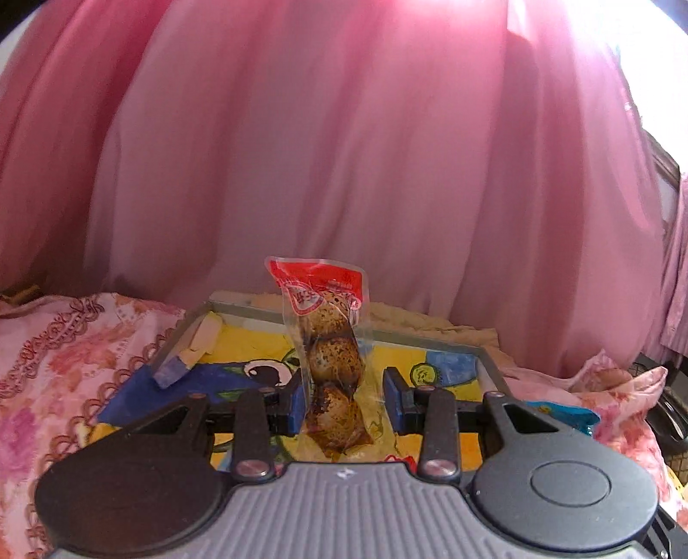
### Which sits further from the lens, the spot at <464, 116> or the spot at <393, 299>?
The spot at <393, 299>

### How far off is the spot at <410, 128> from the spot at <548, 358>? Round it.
Approx. 0.38 m

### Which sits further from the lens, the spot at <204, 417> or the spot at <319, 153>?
The spot at <319, 153>

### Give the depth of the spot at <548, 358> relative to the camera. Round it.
Approx. 0.40 m

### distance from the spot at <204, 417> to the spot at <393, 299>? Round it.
Approx. 0.44 m

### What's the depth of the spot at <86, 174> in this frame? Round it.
Approx. 0.33 m

